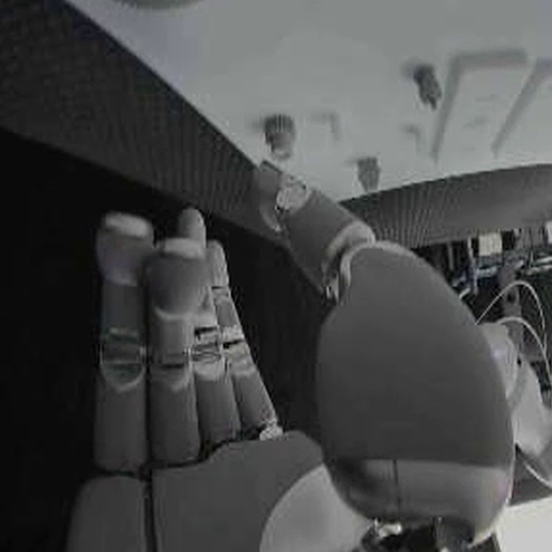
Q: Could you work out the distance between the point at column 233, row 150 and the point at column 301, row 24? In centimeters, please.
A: approx. 11.0 cm
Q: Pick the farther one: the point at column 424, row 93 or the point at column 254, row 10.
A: the point at column 424, row 93
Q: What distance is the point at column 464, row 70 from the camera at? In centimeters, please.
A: approx. 10.7 cm
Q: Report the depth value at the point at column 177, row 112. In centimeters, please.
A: approx. 14.9 cm
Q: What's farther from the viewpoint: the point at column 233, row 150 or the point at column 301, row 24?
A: the point at column 233, row 150
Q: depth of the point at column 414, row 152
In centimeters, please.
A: approx. 20.7 cm
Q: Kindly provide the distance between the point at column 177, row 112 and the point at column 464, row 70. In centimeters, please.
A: approx. 17.6 cm
